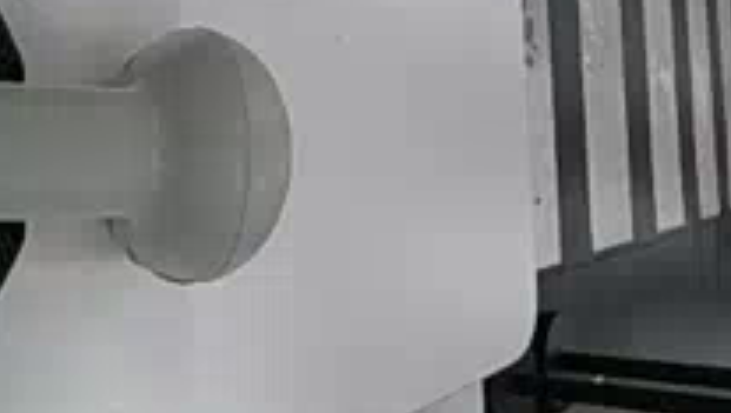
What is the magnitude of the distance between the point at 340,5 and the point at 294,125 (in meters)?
0.068

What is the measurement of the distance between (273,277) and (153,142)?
0.120m

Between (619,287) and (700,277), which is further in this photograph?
(700,277)

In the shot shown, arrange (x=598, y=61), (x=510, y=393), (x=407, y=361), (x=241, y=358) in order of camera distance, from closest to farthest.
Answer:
(x=241, y=358)
(x=407, y=361)
(x=510, y=393)
(x=598, y=61)

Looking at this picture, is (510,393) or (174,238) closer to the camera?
(174,238)

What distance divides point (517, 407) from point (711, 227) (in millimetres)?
3036

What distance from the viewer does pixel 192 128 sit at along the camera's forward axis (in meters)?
0.200

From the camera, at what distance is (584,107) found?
9.884ft

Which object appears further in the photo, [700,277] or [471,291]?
[700,277]

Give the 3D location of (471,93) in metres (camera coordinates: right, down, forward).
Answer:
(0.061, -0.067, 0.459)

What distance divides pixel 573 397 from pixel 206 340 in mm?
2049

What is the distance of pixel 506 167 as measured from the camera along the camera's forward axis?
49.9 centimetres

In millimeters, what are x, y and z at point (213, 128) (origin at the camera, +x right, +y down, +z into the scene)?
(-40, -21, 199)

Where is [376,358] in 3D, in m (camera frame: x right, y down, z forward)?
(0.003, 0.071, 0.371)

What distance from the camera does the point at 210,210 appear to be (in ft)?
0.652

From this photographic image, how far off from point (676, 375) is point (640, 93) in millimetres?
1628

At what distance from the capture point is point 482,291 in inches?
18.34

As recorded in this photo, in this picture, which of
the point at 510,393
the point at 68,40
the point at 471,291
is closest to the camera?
the point at 68,40

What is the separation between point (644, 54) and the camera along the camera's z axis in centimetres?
373.8

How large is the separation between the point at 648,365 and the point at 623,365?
72mm

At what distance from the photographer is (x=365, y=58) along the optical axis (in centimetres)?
36.5

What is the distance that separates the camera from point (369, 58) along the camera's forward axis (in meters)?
0.367

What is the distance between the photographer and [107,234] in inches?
9.50
